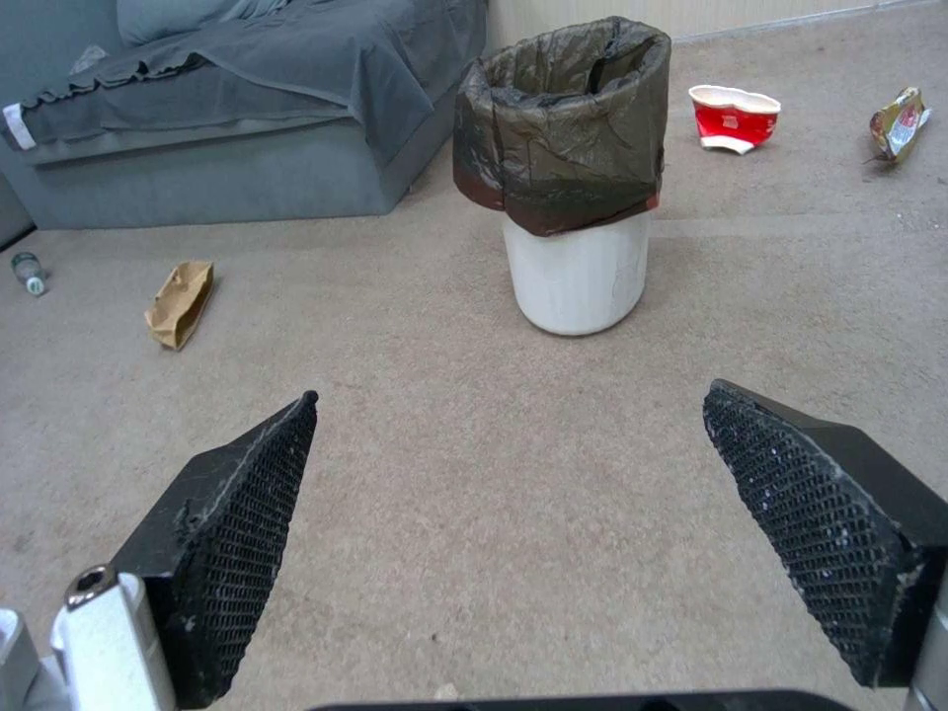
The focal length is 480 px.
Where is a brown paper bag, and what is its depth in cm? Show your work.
Position in the image: (180, 303)
Edge pixels: (157, 341), (207, 261)
Apparent size = sqrt((207 - 157)^2 + (341 - 261)^2) = 94 px
Actual size ≈ 19.1 cm
Depth = focal length * actual size / apparent size = 480 * 19.1 / 94 = 97.5 cm
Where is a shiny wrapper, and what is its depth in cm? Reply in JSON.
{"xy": [898, 122], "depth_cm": 80.1}
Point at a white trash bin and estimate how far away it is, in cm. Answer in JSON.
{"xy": [578, 276], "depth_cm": 66.1}
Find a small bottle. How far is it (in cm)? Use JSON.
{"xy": [29, 274], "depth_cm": 130.4}
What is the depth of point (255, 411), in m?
0.75
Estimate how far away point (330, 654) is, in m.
0.47
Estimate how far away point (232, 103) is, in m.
1.08
